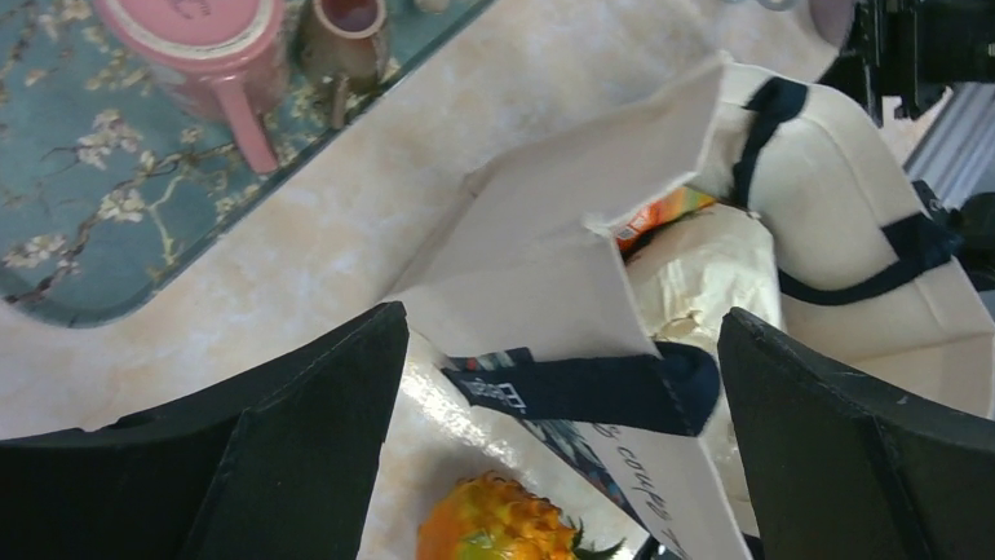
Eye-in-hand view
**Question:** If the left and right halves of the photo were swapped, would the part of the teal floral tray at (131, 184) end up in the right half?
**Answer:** Yes

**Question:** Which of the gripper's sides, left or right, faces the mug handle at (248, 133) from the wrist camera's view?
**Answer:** Left

